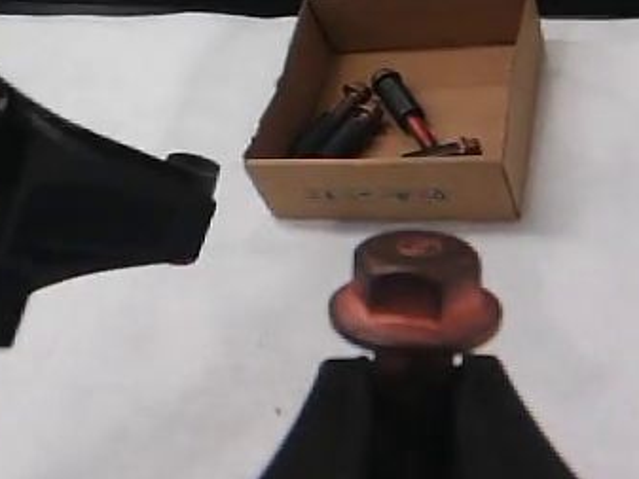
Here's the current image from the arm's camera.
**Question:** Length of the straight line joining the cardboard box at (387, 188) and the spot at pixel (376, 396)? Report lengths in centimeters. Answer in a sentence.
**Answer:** In the real scene, the cardboard box at (387, 188) and the spot at pixel (376, 396) are separated by 39.8 centimetres, point to point.

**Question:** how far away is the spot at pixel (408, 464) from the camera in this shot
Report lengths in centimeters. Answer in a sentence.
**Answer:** The depth of the spot at pixel (408, 464) is 10.6 centimetres.

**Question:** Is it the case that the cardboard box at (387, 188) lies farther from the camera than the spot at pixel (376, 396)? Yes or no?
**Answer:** yes

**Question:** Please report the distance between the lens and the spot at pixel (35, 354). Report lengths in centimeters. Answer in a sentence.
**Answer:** The spot at pixel (35, 354) has a depth from the camera of 54.5 centimetres.

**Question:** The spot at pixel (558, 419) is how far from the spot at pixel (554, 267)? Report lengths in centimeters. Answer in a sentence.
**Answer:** The direct distance between the spot at pixel (554, 267) and the spot at pixel (558, 419) works out to 8.1 centimetres.

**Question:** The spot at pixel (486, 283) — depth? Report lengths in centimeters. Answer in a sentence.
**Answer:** The estimated depth of the spot at pixel (486, 283) from the camera is 47.9 centimetres.

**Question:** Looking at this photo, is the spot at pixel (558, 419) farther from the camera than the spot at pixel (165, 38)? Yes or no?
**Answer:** no

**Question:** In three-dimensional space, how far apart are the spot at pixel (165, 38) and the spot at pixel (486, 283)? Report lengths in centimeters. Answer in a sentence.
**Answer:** A straight line from the spot at pixel (165, 38) to the spot at pixel (486, 283) would be 32.6 centimetres long.

